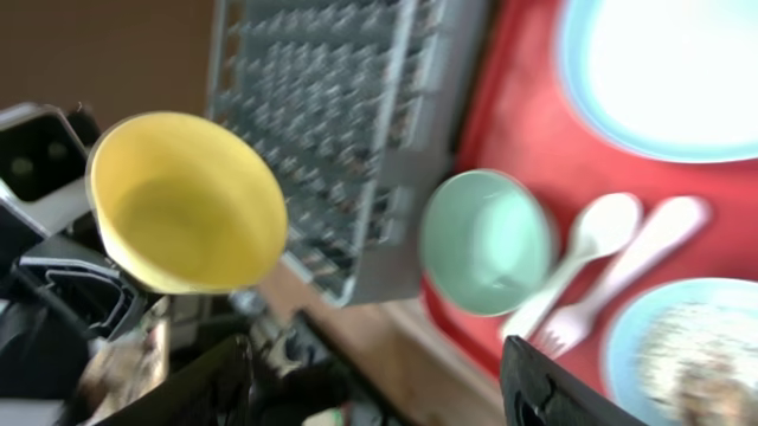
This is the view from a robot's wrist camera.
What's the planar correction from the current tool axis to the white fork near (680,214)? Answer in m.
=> Move 0.194 m right and 0.031 m down.
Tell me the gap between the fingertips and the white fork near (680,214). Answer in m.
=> Something like 0.248 m.
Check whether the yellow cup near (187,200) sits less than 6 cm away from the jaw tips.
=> Nope.
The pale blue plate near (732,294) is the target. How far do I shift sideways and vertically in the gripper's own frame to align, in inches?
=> It's 7.7 in right and 2.2 in down.
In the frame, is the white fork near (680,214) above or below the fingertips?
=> The white fork near (680,214) appears above the fingertips in the frame.
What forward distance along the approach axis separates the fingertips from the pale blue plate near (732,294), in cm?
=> Roughly 10.2 cm.
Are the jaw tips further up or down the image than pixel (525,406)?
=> The jaw tips are further up in the image.
